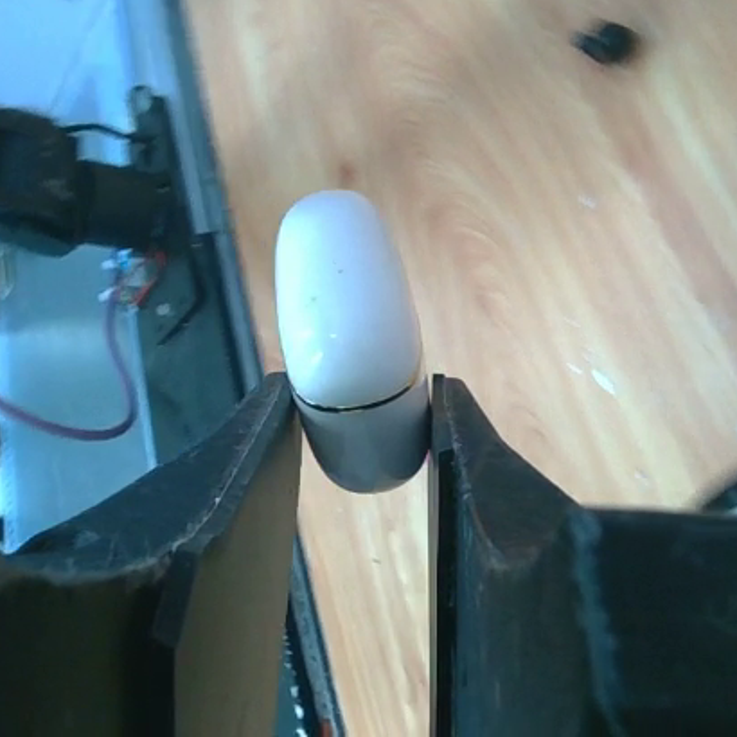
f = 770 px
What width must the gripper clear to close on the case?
2.2 cm

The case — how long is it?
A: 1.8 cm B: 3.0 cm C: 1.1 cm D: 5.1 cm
D

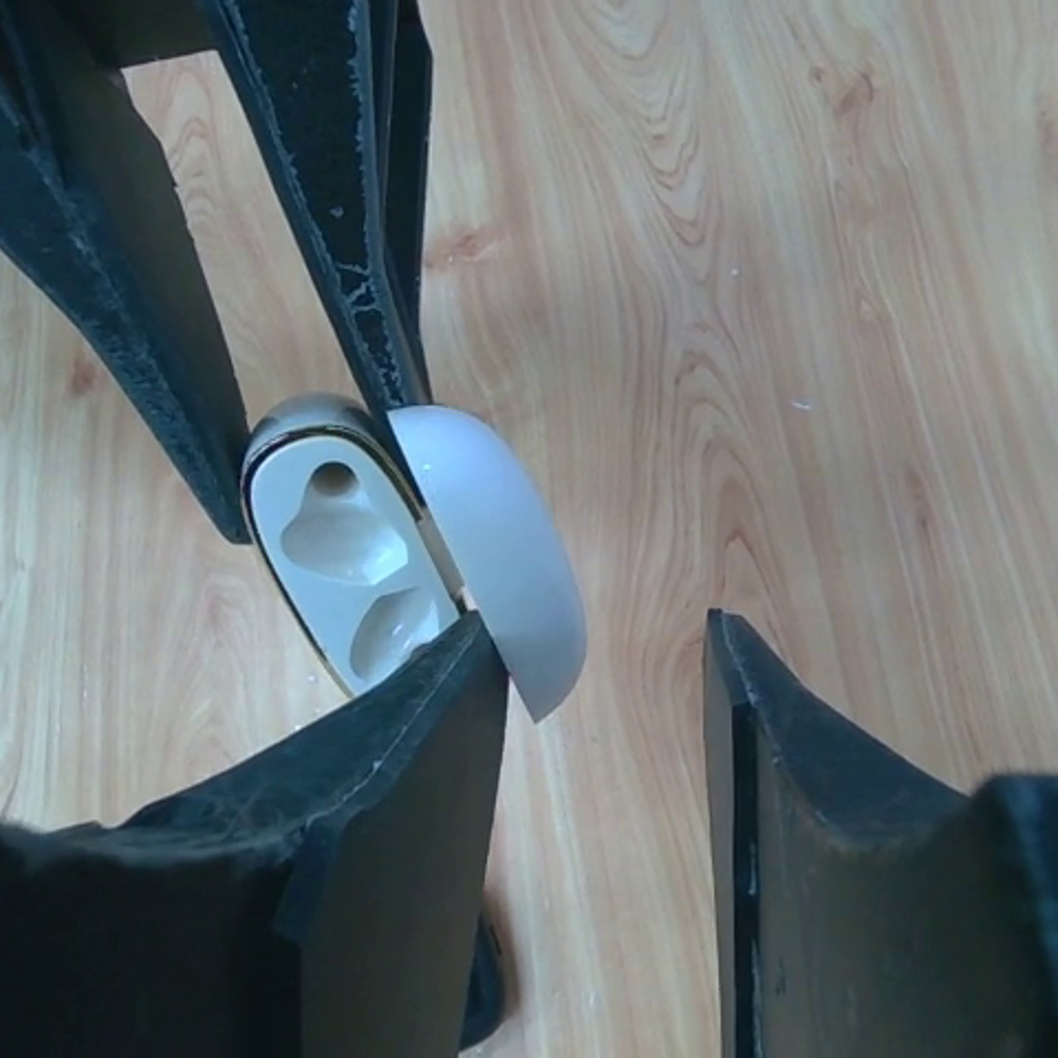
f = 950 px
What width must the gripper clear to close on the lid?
1.4 cm

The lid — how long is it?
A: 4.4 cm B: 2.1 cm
A

